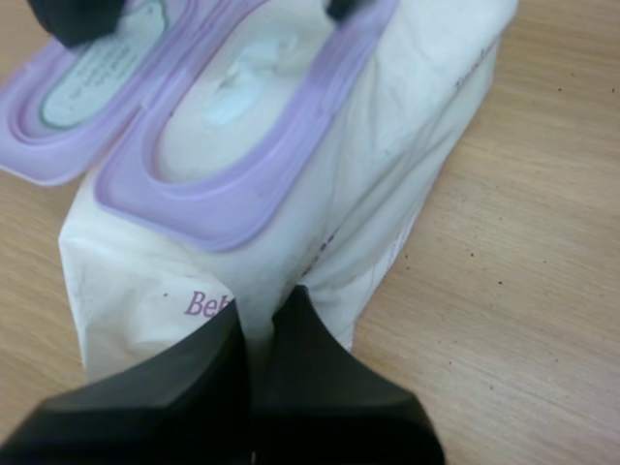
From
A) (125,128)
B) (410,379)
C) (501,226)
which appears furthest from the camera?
(501,226)

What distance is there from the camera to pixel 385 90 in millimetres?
132

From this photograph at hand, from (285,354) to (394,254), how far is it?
0.312 feet

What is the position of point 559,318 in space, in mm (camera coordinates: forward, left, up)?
(151, -98, -35)

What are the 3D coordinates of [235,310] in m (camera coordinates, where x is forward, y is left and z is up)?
(0.101, 0.022, -0.021)

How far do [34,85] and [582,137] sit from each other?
0.243 meters

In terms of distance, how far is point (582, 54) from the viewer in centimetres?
19.8

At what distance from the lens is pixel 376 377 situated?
0.069 meters

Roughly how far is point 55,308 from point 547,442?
0.211m

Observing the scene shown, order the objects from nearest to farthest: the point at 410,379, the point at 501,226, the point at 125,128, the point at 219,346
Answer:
the point at 219,346, the point at 125,128, the point at 410,379, the point at 501,226

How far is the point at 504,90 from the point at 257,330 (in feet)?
0.580

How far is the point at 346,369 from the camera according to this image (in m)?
0.072

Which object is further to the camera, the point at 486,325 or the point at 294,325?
the point at 486,325

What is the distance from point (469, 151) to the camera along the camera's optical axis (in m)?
0.182

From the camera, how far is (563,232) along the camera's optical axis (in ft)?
0.538

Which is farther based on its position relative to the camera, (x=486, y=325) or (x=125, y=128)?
(x=486, y=325)

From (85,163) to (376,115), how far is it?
98 millimetres

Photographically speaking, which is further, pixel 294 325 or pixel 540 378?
pixel 540 378

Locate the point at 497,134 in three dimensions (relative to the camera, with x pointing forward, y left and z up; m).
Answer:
(0.185, -0.089, 0.048)

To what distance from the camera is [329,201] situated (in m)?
0.120

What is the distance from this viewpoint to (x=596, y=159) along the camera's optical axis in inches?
6.89

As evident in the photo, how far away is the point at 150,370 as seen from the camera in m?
0.069

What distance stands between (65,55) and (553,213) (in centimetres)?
21.9
